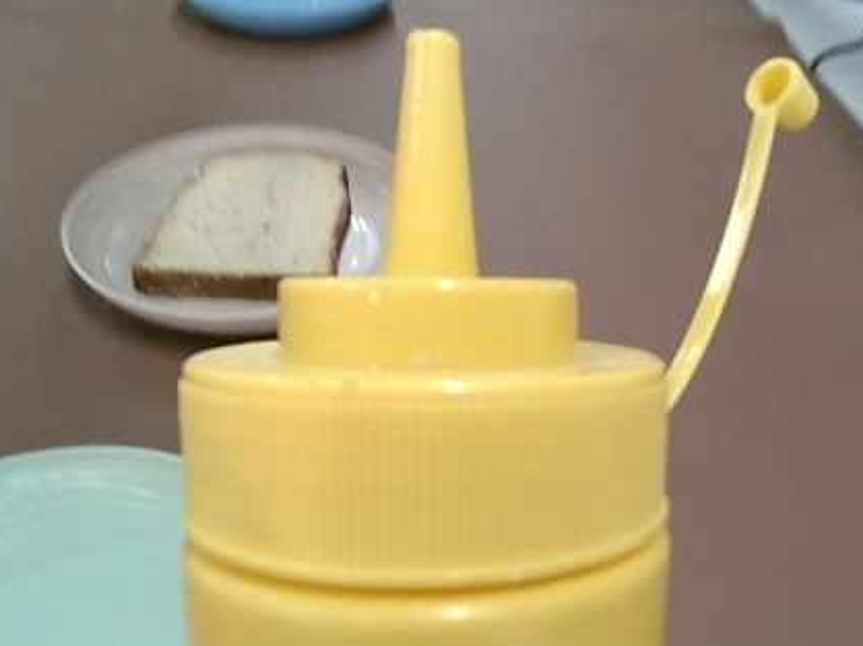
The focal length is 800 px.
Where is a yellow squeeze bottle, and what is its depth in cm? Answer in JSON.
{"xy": [428, 541], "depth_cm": 7.6}
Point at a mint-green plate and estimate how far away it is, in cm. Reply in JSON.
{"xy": [19, 638], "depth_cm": 27.7}
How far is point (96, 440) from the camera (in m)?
0.353
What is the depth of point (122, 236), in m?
0.444
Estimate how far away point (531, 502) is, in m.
0.078
